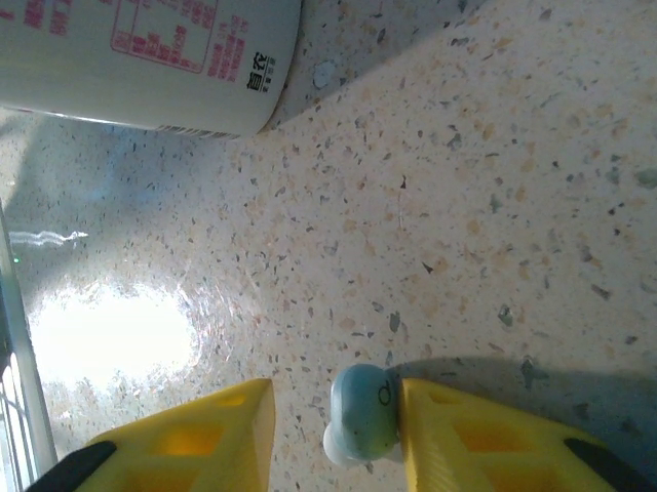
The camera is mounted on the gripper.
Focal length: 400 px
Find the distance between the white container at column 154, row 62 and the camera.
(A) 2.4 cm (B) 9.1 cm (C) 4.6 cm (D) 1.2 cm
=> B
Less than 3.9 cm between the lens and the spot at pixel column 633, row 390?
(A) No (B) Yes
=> A
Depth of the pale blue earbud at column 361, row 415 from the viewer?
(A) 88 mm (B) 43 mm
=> A
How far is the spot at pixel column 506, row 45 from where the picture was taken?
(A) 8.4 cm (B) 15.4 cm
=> A
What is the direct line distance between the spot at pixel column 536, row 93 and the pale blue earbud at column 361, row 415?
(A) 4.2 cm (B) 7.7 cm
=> B
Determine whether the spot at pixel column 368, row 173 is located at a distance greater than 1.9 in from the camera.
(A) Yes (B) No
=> A
